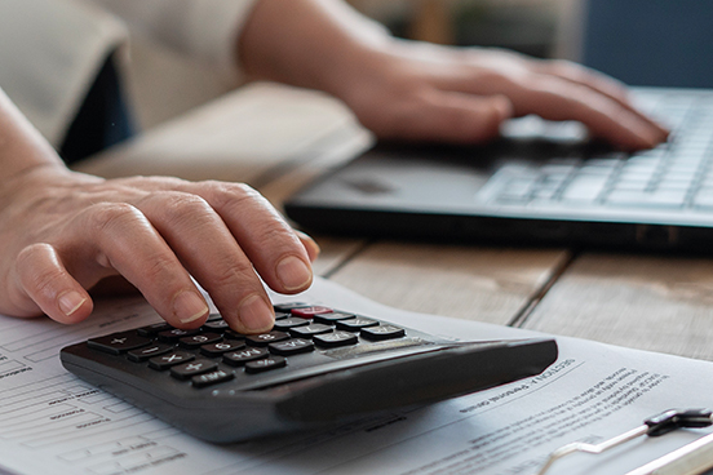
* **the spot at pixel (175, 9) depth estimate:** 34.8 inches
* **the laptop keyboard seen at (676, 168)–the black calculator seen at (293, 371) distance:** 13.3 inches
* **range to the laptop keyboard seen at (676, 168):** 27.3 inches
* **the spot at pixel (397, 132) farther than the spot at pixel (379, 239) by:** 5.3 inches
